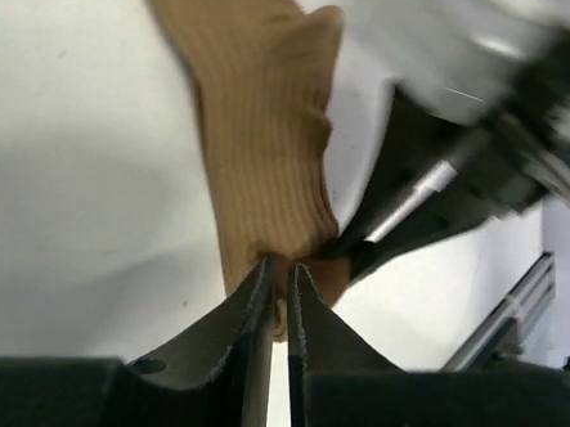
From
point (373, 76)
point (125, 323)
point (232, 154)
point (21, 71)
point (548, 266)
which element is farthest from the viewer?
point (548, 266)

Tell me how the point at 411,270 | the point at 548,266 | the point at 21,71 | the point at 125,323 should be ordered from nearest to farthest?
the point at 21,71 → the point at 125,323 → the point at 411,270 → the point at 548,266

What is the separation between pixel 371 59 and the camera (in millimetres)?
314

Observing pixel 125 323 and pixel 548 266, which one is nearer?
pixel 125 323

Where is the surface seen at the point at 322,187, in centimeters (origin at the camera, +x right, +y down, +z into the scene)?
(1.9, -1.3, 25.8)

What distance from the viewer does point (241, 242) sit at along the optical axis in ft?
0.749

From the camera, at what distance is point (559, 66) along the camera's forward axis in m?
0.098

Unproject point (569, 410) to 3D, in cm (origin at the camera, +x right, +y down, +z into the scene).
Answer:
(1.9, 1.3, 3.2)

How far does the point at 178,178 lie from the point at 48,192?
5.3cm

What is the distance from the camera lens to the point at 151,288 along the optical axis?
20.1cm

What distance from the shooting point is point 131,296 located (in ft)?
0.639

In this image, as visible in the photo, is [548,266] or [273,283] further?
[548,266]

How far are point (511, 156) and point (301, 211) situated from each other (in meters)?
0.113

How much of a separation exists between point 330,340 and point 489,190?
0.305 ft

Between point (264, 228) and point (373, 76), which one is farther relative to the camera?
point (373, 76)

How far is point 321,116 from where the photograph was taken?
0.250 metres

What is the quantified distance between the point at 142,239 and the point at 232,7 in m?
0.105

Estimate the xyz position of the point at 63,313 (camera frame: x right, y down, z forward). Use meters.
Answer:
(-0.076, 0.034, 0.175)

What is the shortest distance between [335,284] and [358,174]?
93 millimetres

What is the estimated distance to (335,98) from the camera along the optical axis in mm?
288

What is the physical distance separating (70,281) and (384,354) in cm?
23.8

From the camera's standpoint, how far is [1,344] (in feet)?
0.525

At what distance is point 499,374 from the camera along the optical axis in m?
0.034
